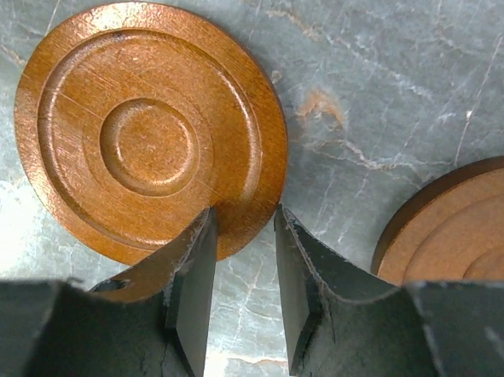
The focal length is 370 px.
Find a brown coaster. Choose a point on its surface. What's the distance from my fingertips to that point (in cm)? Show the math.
Where the fingertips would meet: pixel (245, 215), depth: about 15.0 cm
Brown coaster: pixel (152, 134), depth: about 14.8 cm
Ahead = object depth - fingertip depth = 14.8 - 15.0 = -0.2 cm
Right of the fingertips: about -3.8 cm
Down from the fingertips: about -3.3 cm
Distance = sqrt(ahead^2 + right^2 + down^2) = sqrt((-0.2)^2 + (-3.8)^2 + (-3.3)^2) = 5.0 cm
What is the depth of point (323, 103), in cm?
14.0
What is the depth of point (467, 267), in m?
0.150
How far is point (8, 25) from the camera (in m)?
0.143
